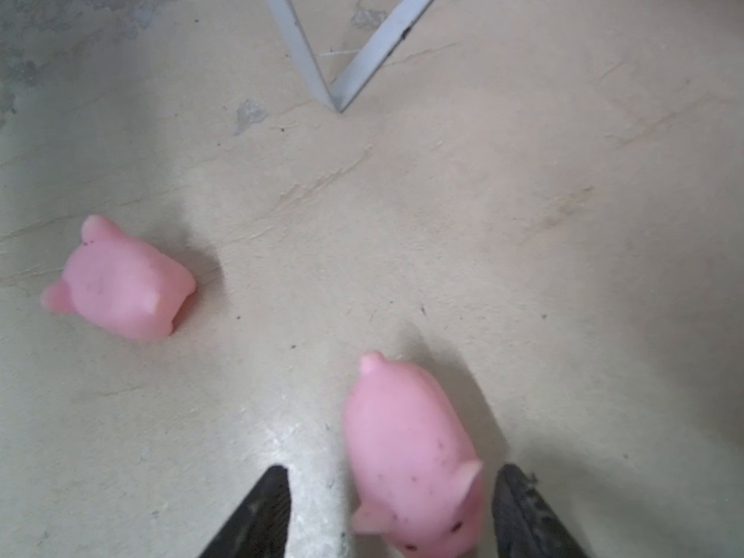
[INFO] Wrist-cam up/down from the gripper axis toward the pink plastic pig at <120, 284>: Up
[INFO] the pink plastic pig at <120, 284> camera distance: 13 centimetres
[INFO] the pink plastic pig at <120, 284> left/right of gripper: Left
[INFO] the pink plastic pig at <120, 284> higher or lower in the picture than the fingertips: Higher
